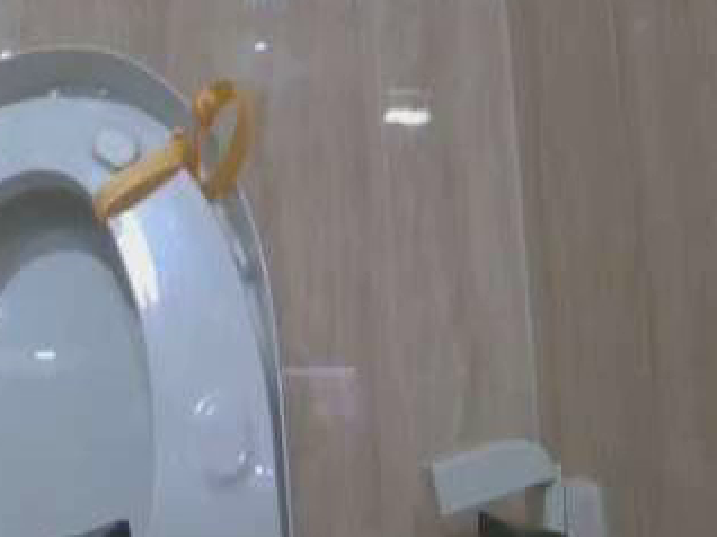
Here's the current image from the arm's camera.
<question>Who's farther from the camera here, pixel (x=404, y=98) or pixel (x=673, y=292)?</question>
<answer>Pixel (x=404, y=98).</answer>
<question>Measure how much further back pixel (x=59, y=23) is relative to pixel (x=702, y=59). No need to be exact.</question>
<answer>Roughly 321 millimetres.</answer>
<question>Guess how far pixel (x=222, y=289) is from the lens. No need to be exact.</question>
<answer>Roughly 515 millimetres.</answer>
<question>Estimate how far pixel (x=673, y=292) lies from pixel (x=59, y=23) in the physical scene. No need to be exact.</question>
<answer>Roughly 713 millimetres.</answer>
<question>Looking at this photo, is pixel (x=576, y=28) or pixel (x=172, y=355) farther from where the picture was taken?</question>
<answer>Pixel (x=576, y=28).</answer>
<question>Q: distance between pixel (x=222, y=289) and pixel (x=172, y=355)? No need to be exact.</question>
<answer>Roughly 51 millimetres.</answer>
